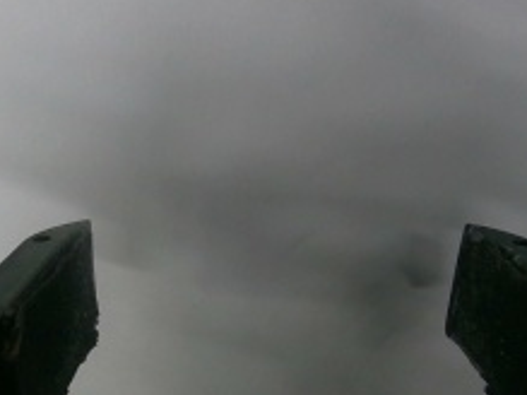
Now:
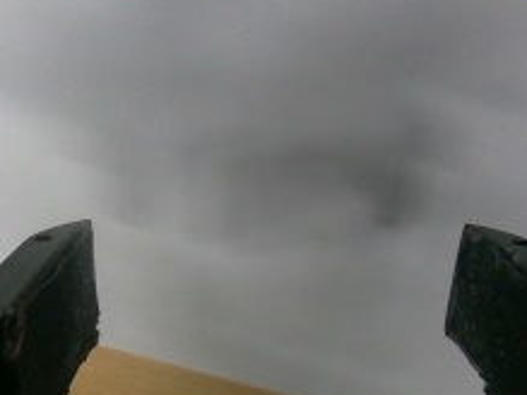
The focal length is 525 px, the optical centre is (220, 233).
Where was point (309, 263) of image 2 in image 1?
[127, 246]
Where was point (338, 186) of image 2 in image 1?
[143, 159]
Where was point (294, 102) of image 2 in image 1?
[88, 72]
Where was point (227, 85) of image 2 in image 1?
[23, 58]
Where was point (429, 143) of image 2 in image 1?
[227, 108]
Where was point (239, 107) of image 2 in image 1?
[37, 79]
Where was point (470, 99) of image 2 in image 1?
[260, 60]
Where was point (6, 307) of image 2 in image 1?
on the gripper
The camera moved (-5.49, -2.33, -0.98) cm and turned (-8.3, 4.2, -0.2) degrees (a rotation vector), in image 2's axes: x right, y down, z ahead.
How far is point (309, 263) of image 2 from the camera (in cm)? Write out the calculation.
Same point in image 1: (127, 246)
Lens distortion: small
With the camera's turn undone = (127, 246) rotated by (8.3, -4.2, 0.2) degrees = (86, 169)
Disparity in x = 86 − 309 = -223 px
Pixels from centre = 86 − 220 = -134 px
Depth = (focal length × move right − pixels from centre × move ahead) ÷ disparity = (525 × (-5.49) − (-134) × (-0.98)) ÷ (-223) = (-2882.25 − 131.32) ÷ (-223) = -3013.57 ÷ (-223) = 13.5 cm
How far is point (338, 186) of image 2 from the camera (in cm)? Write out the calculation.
Same point in image 1: (143, 159)
Lens distortion: small
With the camera's turn undone = (143, 159) rotated by (8.3, -4.2, 0.2) degrees = (100, 77)
Disparity in x = 100 − 338 = -238 px
Pixels from centre = 100 − 220 = -120 px
Depth = (focal length × move right − pixels from centre × move ahead) ÷ disparity = (525 × (-5.49) − (-120) × (-0.98)) ÷ (-238) = (-2882.25 − 117.6) ÷ (-238) = -2999.85 ÷ (-238) = 12.6 cm
